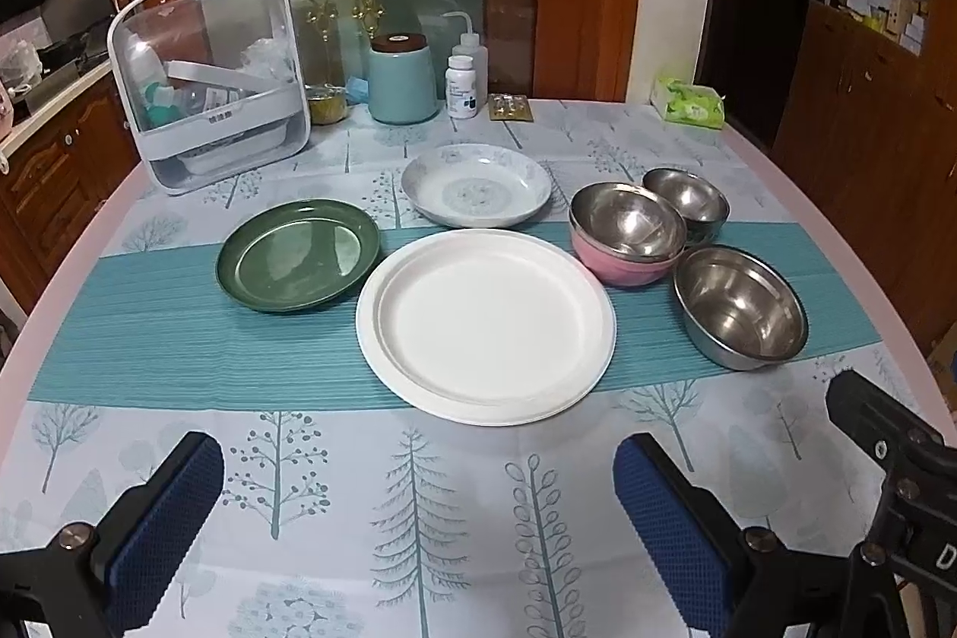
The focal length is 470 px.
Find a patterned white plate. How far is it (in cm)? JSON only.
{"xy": [464, 185], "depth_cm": 56.4}
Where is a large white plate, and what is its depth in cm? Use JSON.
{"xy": [482, 326], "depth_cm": 41.3}
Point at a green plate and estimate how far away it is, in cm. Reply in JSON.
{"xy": [300, 254], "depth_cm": 48.7}
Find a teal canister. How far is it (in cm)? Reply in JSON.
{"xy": [401, 65], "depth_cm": 63.6}
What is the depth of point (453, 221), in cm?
50.1
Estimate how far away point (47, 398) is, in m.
0.367
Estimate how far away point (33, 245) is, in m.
1.101
